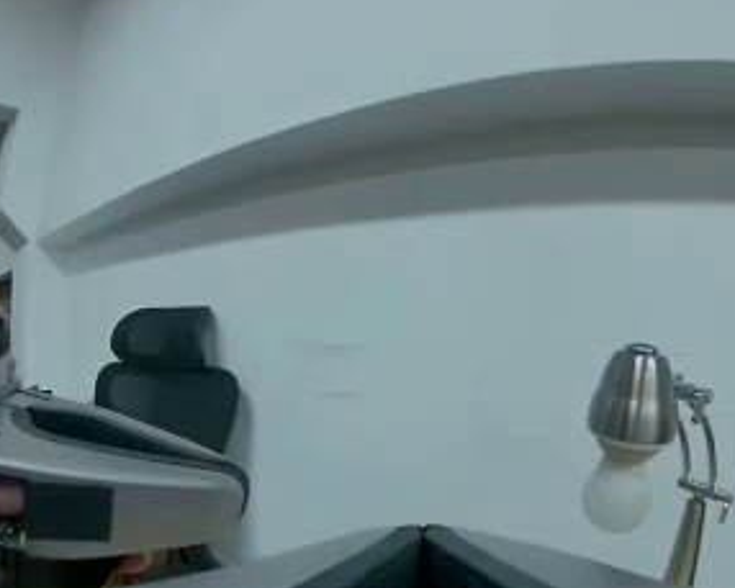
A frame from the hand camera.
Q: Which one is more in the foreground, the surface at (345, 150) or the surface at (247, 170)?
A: the surface at (345, 150)
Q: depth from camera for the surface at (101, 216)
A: 131.3 centimetres
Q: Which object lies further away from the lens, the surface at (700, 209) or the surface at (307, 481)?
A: the surface at (307, 481)
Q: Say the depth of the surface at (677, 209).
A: 51.2 centimetres
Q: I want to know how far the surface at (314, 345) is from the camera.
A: 86.2 centimetres
